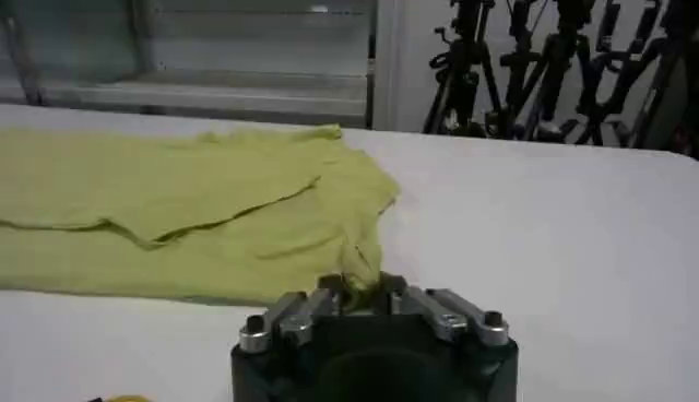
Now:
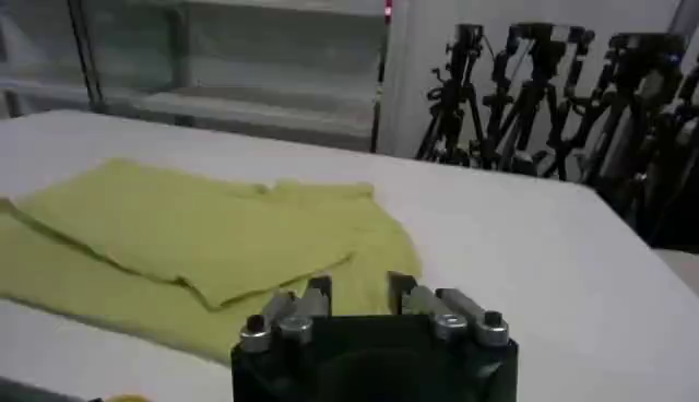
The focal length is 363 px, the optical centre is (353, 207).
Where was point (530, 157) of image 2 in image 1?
[557, 128]
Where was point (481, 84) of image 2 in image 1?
[495, 44]
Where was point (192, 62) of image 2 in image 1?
[155, 48]
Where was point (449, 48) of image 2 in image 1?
[454, 1]
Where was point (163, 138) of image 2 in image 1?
[76, 128]
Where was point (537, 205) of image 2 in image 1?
[624, 187]
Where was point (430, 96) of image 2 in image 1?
[434, 64]
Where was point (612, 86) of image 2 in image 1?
[659, 33]
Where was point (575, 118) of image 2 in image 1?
[610, 77]
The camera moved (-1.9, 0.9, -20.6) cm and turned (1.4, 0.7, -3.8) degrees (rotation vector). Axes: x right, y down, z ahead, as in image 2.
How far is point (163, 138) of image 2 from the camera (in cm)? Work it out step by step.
Same point in image 1: (76, 128)
Lens distortion: small
With the camera's turn undone = (76, 128) rotated by (-1.4, -0.7, 3.8) degrees = (76, 118)
Shift in x = 76 − 163 = -87 px
Pixels from centre = 76 − 353 = -277 px
Depth = (focal length × move right − pixels from centre × move ahead) / shift = (363 × (-1.9) − (-277) × (-20.6)) / (-87) = (-689.7 − 5706.2) / (-87) = -6395.9 / (-87) = 73.5 cm
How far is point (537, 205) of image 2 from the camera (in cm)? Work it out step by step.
Same point in image 1: (624, 187)
Lens distortion: small
With the camera's turn undone = (624, 187) rotated by (-1.4, -0.7, 3.8) degrees = (617, 214)
Shift in x = 617 − 537 = 80 px
Pixels from centre = 617 − 353 = 264 px
Depth = (focal length × move right − pixels from centre × move ahead) / shift = (363 × (-1.9) − 264 × (-20.6)) / 80 = (-689.7 − (-5438.4)) / 80 = 4748.7 / 80 = 59.4 cm
